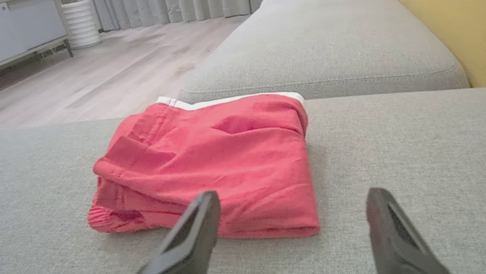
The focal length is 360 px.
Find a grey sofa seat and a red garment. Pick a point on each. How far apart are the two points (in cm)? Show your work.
Grey sofa seat: pixel (332, 41), depth: about 76.0 cm
Red garment: pixel (223, 145), depth: about 26.3 cm
Gap in the image plane: about 28.9 cm
Depth gap = 76.0 - 26.3 = 49.7 cm
Straight-line distance = sqrt(gap in the image plane^2 + depth gap^2) = sqrt(28.9^2 + 49.7^2) = 57.5 cm
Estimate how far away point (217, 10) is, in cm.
381.0
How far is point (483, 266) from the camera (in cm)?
20.7
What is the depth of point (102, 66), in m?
2.552
